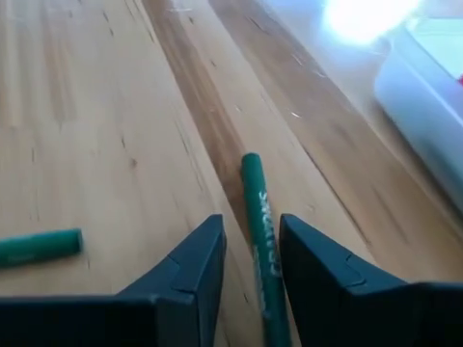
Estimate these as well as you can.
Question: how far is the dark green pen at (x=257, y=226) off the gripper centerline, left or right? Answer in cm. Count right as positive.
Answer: 0.3

